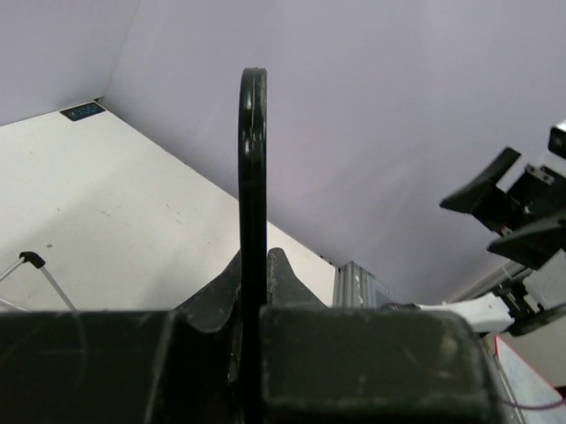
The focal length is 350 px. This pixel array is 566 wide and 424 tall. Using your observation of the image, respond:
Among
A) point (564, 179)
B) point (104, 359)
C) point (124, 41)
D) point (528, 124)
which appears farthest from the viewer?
point (124, 41)

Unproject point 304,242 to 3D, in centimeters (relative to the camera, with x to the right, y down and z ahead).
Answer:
(7.4, 7.1, 90.7)

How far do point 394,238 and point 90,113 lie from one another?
75.7cm

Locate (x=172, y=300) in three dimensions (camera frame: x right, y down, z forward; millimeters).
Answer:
(-161, 132, 534)

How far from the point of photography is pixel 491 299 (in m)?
0.684

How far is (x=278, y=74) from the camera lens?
2.390ft

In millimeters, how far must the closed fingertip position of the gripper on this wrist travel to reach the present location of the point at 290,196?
709

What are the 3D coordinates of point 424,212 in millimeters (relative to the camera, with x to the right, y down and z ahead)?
(344, -7, 807)

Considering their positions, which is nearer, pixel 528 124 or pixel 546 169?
pixel 546 169

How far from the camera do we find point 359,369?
0.101ft

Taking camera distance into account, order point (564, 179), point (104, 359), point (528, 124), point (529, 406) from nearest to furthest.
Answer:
point (104, 359), point (564, 179), point (528, 124), point (529, 406)

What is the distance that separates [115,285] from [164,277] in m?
0.078

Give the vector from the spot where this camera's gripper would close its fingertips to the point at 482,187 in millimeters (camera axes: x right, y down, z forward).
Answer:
(277, -53, 305)

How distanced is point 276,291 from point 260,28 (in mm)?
721

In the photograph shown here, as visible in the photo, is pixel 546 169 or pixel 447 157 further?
pixel 447 157

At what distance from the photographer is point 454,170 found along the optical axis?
74.8 centimetres

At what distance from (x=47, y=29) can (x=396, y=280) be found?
2.964 ft

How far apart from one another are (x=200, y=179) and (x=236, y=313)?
0.758 m

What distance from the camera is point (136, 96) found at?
2.671 ft

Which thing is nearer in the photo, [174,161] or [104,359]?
[104,359]

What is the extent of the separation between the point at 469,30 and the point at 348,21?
220 mm

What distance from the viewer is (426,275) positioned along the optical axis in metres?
0.883

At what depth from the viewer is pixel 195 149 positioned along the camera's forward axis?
0.847 meters

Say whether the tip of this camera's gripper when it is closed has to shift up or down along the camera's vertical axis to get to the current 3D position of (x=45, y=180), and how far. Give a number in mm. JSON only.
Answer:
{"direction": "up", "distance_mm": 73}

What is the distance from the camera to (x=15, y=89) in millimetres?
571

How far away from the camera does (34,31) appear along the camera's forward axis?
1.742ft

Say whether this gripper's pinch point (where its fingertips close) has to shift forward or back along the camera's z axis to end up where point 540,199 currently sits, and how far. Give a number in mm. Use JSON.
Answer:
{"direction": "forward", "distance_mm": 275}
